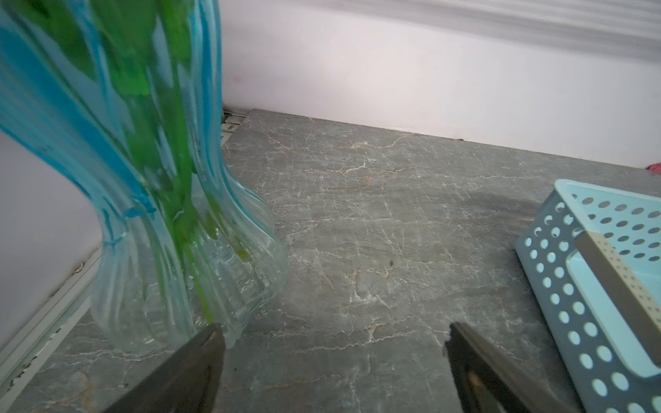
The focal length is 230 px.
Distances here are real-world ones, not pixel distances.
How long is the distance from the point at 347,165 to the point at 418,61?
0.683 ft

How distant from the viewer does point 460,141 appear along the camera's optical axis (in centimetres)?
42.8

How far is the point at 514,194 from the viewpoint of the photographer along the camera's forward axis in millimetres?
333

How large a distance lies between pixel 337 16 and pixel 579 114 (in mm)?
443

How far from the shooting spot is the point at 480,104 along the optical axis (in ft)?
1.343

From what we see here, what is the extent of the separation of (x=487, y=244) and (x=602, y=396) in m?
0.133

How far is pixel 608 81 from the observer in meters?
0.372

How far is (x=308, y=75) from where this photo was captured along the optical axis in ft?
1.359

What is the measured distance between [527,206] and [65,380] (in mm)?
478

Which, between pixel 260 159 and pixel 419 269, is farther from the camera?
pixel 260 159

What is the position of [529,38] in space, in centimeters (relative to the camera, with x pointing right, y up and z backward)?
(29.6, 23.4, -35.0)

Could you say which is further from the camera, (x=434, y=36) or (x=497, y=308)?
(x=434, y=36)

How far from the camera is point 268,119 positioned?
413 mm

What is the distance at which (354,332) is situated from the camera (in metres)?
0.185

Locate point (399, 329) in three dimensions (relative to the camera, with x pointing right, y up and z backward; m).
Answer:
(0.054, -0.096, -0.190)

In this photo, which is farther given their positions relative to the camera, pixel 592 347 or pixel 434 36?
pixel 434 36

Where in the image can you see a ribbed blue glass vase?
[186, 250]

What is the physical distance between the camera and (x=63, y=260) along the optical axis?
0.672 feet
